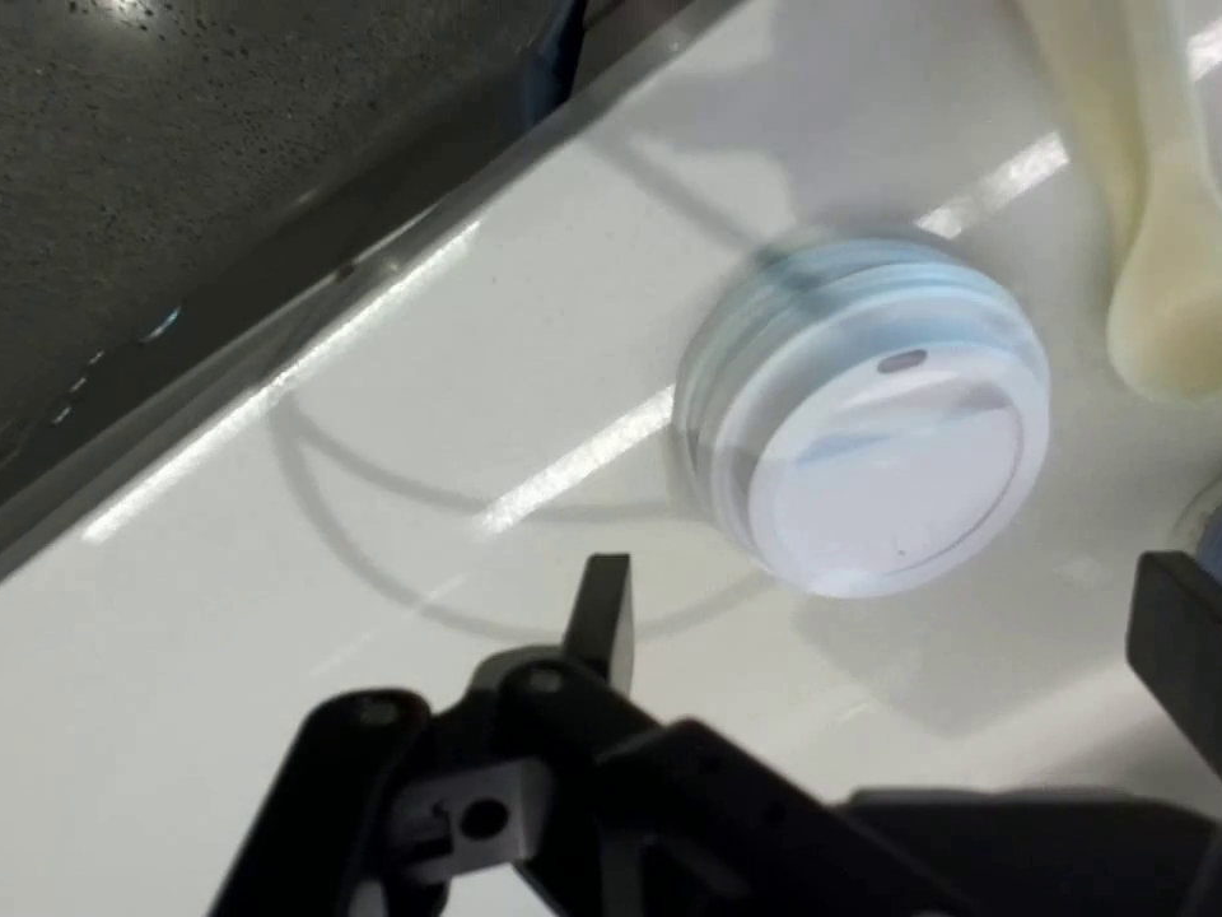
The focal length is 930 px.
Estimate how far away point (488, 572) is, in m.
0.260
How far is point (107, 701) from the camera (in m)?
0.276
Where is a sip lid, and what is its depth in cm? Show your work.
Location: (862, 412)
Endpoints: (746, 549), (982, 275)
Size in pixels = sqrt((982 - 746)**2 + (549 - 275)**2) = 362 px
Real size ~ 8.4 cm
Depth = focal length * real size / size in pixels = 930 * 8.4 / 362 = 21.6 cm
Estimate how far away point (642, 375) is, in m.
0.228
